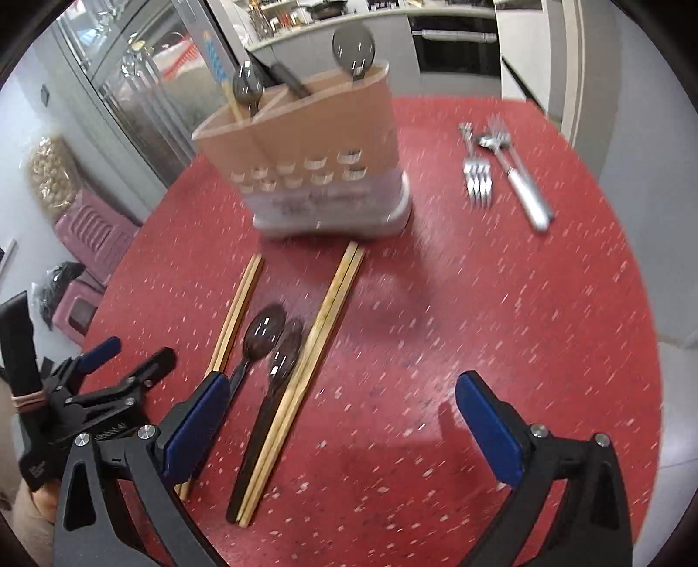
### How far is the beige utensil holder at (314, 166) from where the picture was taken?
17.2 centimetres

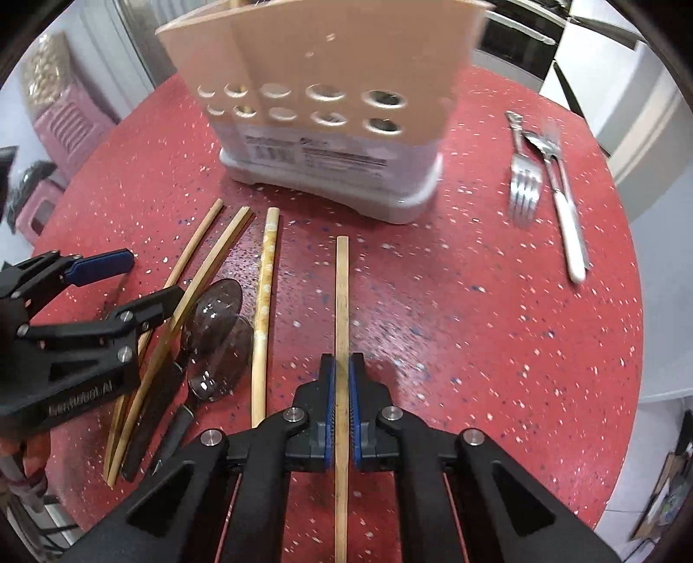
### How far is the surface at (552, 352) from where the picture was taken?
12.5 centimetres

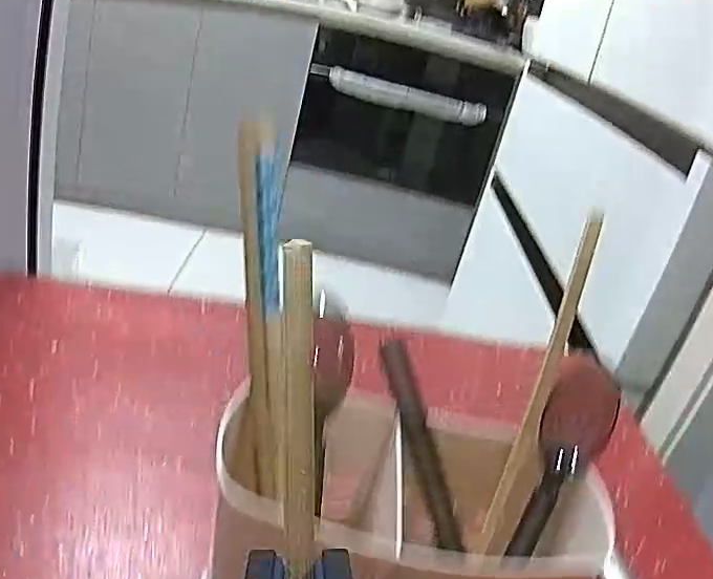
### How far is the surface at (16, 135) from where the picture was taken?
47.2 centimetres

